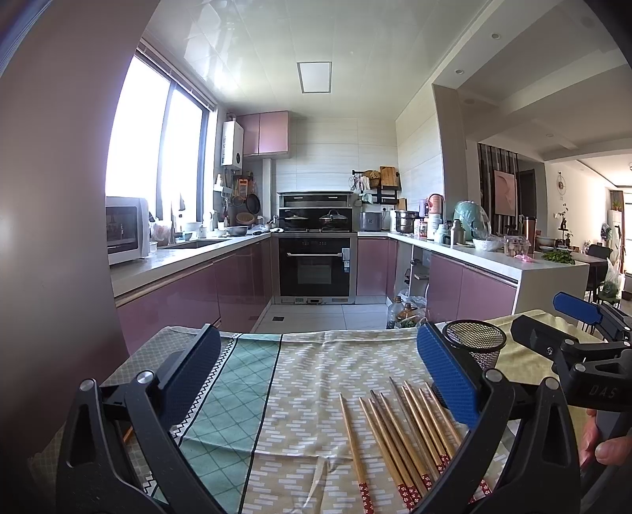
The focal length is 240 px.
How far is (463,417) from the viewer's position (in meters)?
0.060

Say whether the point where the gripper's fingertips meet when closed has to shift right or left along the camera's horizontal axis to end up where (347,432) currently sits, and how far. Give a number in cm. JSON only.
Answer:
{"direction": "right", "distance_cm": 3.5}

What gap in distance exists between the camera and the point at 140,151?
4.181ft

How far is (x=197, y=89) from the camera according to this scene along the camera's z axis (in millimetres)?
1715

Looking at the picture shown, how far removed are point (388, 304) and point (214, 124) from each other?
2766mm

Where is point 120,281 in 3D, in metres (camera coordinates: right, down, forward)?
(-0.566, 0.074, 0.527)

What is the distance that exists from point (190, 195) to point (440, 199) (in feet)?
7.701

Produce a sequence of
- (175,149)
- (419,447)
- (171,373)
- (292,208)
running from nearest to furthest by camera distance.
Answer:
1. (171,373)
2. (419,447)
3. (175,149)
4. (292,208)

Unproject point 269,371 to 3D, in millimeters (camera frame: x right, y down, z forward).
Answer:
(-76, 183, 350)

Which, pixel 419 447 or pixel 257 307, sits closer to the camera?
pixel 419 447

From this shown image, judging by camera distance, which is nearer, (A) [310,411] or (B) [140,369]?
(A) [310,411]

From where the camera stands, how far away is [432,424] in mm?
217

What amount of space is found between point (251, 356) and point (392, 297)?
2300 mm

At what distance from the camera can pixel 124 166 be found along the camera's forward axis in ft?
3.668

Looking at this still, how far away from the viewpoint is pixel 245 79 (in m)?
1.825

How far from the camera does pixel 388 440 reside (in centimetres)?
20.3

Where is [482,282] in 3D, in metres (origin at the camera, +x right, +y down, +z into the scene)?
(0.725, 0.114, 0.883)

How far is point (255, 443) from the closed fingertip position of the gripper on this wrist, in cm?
19.8

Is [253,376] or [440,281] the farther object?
[440,281]

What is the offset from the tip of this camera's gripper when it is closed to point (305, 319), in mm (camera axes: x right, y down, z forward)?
(-115, 582, 2193)

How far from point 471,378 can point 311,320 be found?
7.588 feet

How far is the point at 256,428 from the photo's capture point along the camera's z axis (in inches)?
8.91

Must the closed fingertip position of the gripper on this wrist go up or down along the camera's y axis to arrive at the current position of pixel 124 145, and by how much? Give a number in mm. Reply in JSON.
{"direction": "up", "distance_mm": 747}

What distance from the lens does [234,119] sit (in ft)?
8.082

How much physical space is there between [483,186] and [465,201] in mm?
1915

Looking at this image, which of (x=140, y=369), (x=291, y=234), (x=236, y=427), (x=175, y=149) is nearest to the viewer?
(x=236, y=427)

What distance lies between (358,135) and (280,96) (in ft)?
3.936
